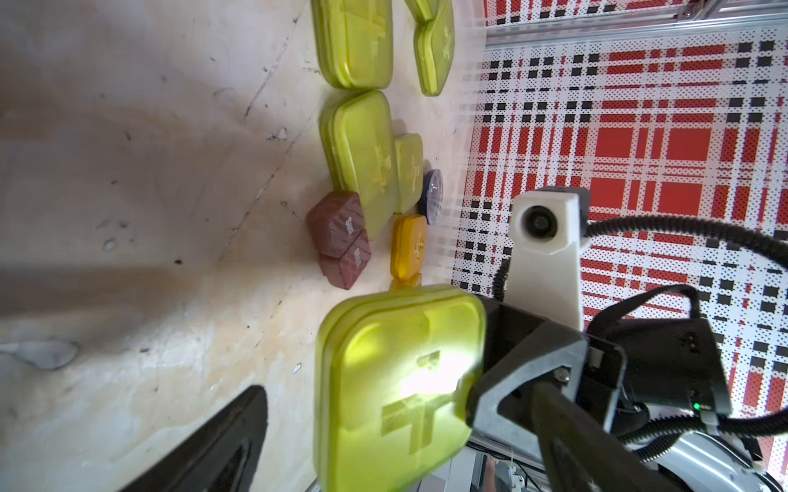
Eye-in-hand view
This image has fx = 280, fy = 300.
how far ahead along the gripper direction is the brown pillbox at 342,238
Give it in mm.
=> 99
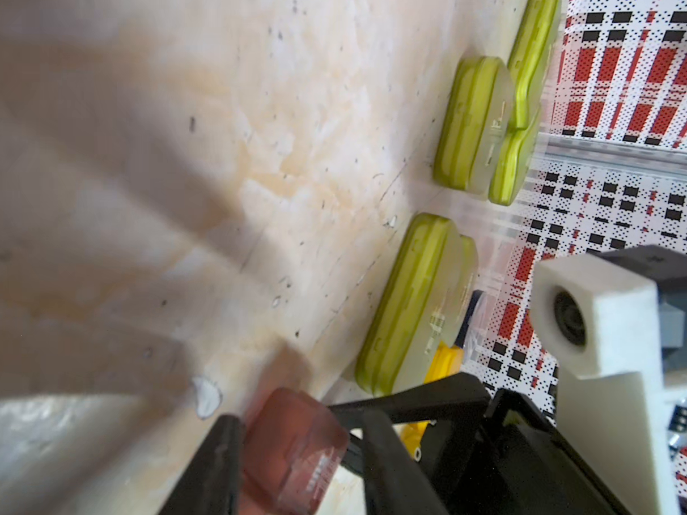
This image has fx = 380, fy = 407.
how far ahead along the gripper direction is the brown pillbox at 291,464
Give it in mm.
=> 8
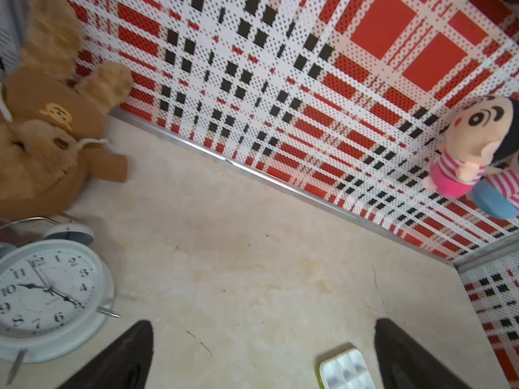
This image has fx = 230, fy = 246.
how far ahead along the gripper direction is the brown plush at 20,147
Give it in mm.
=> 190
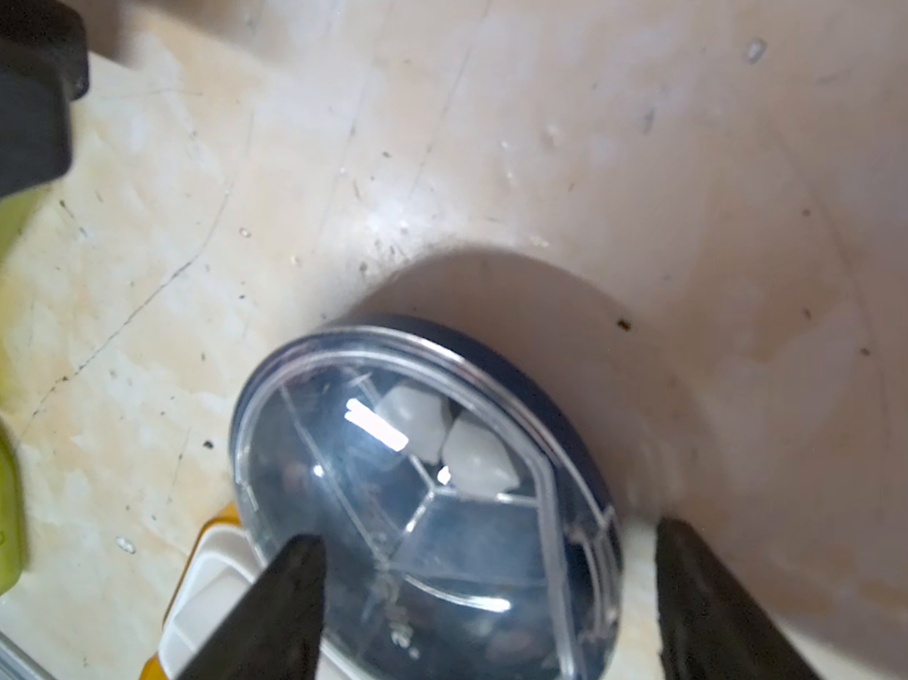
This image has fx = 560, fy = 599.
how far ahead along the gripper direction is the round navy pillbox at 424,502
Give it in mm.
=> 8
